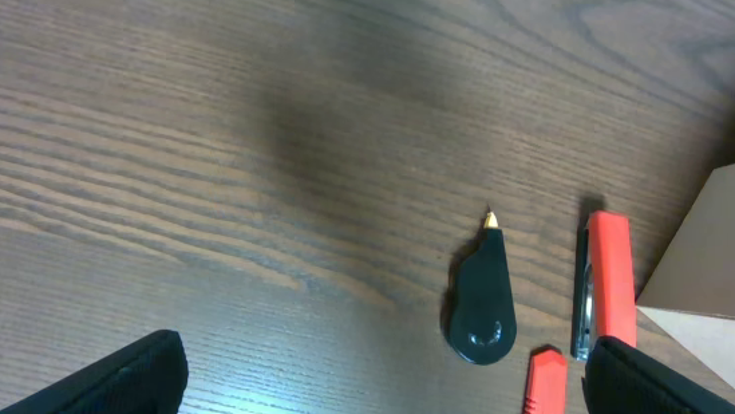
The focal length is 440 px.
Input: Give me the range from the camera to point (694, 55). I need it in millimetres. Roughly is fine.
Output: 349 mm.
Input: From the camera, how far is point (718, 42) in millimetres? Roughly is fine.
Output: 355 mm.
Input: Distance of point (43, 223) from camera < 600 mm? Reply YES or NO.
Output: YES.
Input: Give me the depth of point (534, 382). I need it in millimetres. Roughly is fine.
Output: 285 mm.
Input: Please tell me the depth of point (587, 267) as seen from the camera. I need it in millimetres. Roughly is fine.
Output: 299 mm.
